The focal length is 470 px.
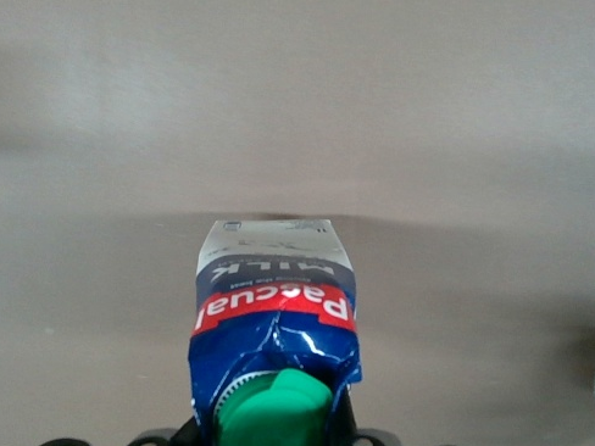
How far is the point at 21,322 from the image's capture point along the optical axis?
389 millimetres

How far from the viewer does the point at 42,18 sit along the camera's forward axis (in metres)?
0.34

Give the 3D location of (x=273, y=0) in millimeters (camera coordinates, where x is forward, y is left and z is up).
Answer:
(331, 16, 152)

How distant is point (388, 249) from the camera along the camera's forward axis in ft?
1.17

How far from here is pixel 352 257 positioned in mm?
360

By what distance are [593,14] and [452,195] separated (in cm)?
15.0

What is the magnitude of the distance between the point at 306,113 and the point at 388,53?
7.0 cm

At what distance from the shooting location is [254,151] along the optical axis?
35.0 centimetres

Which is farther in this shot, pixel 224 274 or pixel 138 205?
pixel 138 205

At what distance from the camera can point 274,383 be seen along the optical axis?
124mm

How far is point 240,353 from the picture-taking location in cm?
12.8

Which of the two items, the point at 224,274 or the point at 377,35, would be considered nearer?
the point at 224,274

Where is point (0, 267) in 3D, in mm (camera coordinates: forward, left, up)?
(381, 238, -36)

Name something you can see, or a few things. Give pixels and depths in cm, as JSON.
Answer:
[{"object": "milk", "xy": [276, 304], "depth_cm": 13.9}]

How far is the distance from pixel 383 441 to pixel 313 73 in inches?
10.74

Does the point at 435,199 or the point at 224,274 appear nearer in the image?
the point at 224,274

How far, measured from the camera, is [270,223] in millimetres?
243

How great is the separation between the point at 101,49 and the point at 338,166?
0.19 meters
